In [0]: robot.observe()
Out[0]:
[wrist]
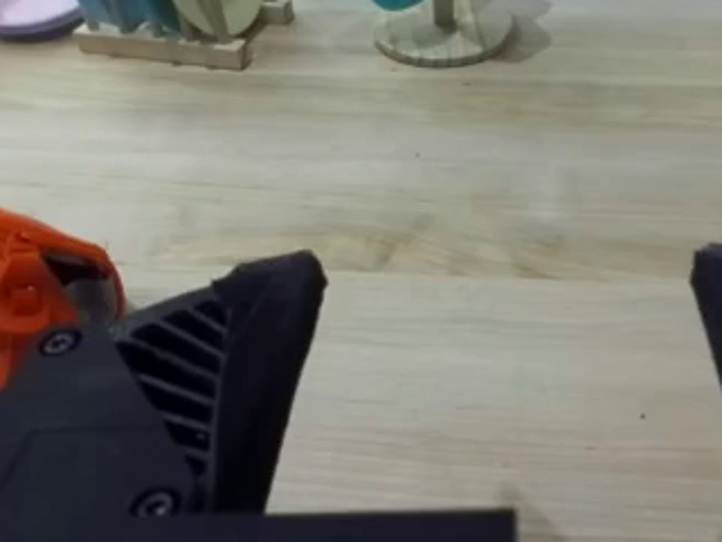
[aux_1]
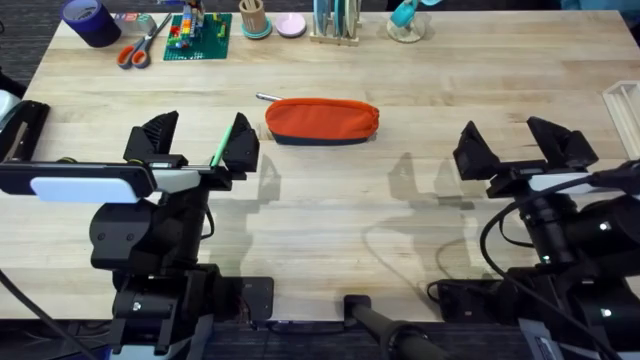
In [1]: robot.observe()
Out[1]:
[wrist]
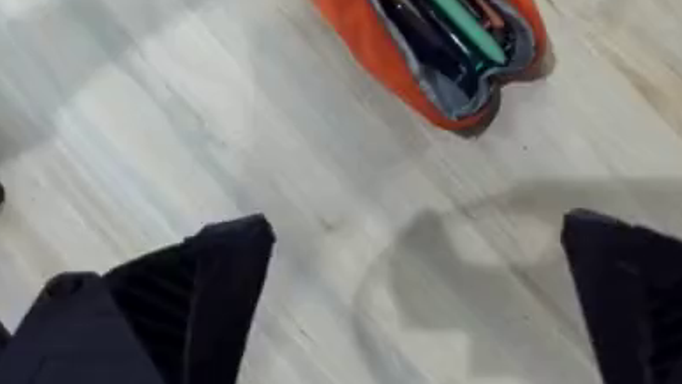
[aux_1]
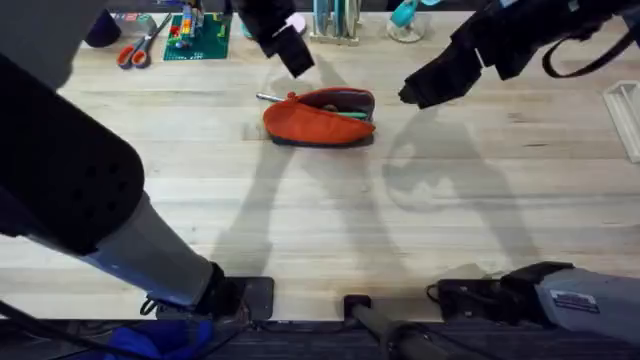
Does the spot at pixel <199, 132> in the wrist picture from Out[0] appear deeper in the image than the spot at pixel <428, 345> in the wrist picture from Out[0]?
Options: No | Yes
Yes

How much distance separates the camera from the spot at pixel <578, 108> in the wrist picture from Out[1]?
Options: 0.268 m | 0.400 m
0.400 m

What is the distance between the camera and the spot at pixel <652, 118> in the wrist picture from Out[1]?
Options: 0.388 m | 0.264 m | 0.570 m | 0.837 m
0.388 m

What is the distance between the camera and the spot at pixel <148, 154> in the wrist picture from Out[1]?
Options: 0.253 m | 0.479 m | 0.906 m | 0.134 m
0.479 m

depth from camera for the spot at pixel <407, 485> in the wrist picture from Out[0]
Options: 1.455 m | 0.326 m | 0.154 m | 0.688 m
0.326 m

